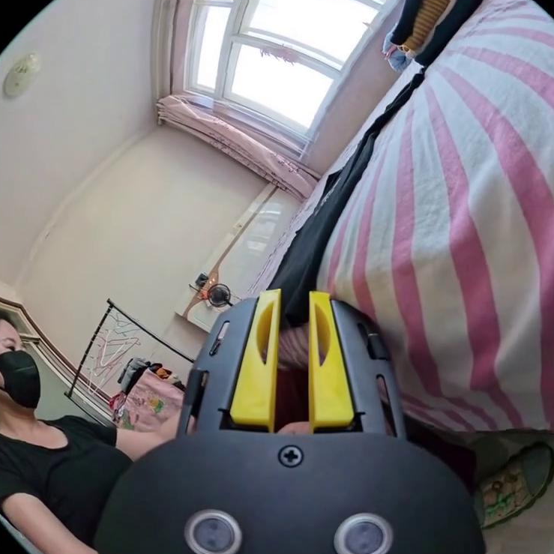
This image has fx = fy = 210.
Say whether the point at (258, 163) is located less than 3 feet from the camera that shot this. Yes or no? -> no
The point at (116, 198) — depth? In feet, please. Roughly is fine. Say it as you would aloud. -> seven feet
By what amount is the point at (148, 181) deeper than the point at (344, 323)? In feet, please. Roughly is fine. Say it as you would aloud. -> seven feet
